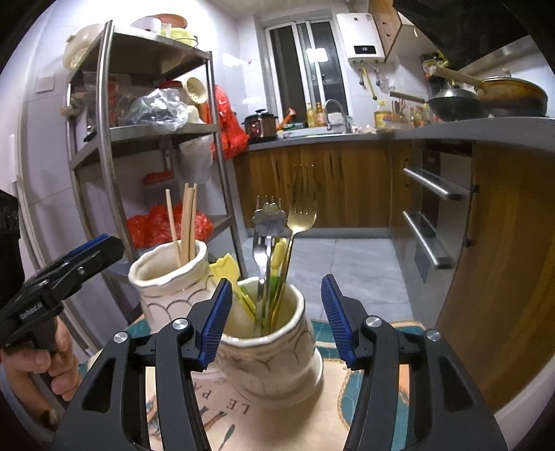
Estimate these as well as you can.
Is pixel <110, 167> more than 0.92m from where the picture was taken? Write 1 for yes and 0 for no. 0
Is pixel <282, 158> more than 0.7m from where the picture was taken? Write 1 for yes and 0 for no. 1
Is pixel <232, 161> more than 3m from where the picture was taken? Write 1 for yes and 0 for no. 0
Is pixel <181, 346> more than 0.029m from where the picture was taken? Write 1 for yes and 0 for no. 1
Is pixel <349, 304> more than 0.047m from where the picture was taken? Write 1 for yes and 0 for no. 1
